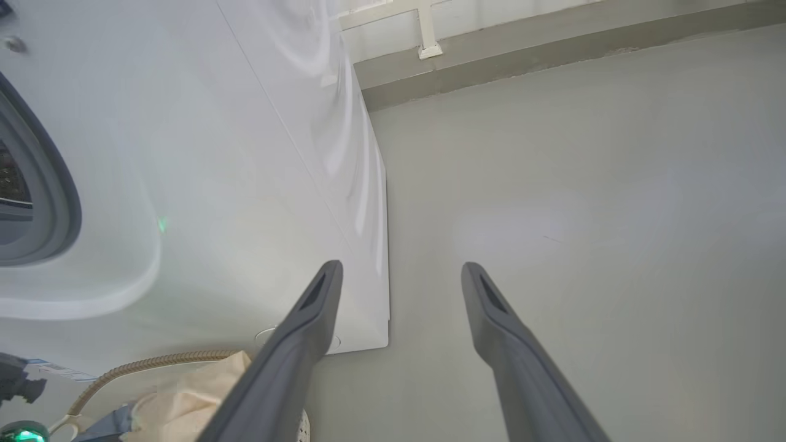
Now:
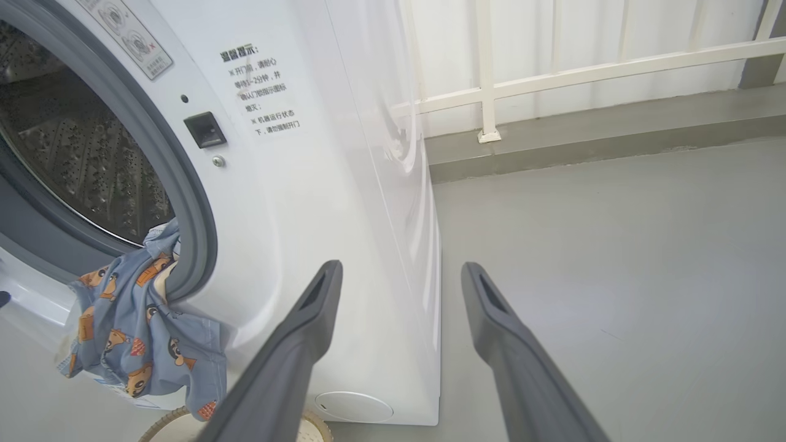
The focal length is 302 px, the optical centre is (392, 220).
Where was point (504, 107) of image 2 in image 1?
[445, 18]
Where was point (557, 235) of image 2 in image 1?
[501, 149]
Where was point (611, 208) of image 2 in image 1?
[555, 117]
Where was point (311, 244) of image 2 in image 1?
[163, 151]
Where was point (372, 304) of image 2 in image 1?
[271, 223]
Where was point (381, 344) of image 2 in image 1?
[299, 270]
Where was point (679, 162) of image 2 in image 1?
[620, 65]
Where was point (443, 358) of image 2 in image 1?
[391, 282]
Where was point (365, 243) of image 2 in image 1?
[232, 140]
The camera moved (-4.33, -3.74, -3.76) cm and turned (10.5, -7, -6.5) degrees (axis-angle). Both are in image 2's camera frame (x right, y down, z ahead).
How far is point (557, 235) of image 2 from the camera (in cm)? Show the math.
In image 1: (501, 149)
Lens distortion: small
With the camera's turn undone = (501, 149) rotated by (-10.5, 7, 6.5) degrees = (546, 218)
Disparity in y = 218 - 235 = -17 px
Pixels from centre = 218 - 220 = -2 px
Depth = (focal length * move down - pixels from centre * move ahead) / disparity = (302 * (-3.74) - (-2) * (-3.76)) / (-17) = (-1129.48 - 7.52) / (-17) = -1137 / (-17) = 66.9 cm
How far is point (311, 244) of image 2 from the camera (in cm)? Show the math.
In image 1: (163, 151)
Lens distortion: small
With the camera's turn undone = (163, 151) rotated by (-10.5, 7, 6.5) degrees = (227, 190)
Disparity in x = 227 - 311 = -84 px
Pixels from centre = 227 - 392 = -165 px
Depth = (focal length * move right - pixels from centre * move ahead) / disparity = (302 * (-4.33) - (-165) * (-3.76)) / (-84) = (-1307.66 - 620.4) / (-84) = -1928.06 / (-84) = 23.0 cm
